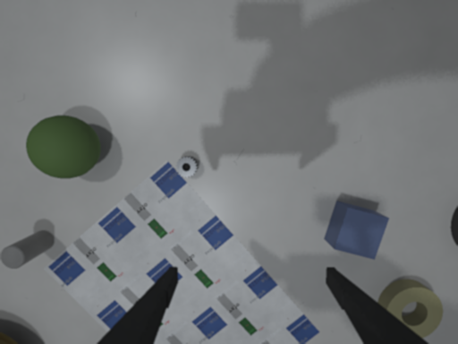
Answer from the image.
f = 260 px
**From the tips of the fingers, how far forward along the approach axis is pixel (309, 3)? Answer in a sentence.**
Looking down the gripper's axis, the fingertips are behind pixel (309, 3) by 16.7 cm.

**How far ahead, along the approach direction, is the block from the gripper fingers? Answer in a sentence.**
In the pointing direction, the distance still to close between the jaws and the block is 13.1 cm.

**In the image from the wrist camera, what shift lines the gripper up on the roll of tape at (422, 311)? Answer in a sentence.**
Before approaching the roll of tape, the arm must first move 22.6 cm right and 13.4 cm down.

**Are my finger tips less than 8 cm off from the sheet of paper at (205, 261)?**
no

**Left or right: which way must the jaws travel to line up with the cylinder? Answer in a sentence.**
Compared with the jaws, the cylinder is off to the left.

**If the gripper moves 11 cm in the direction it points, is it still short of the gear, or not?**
yes

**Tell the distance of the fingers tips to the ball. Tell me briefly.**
Distance from the fingertips to the ball: 21.0 cm.

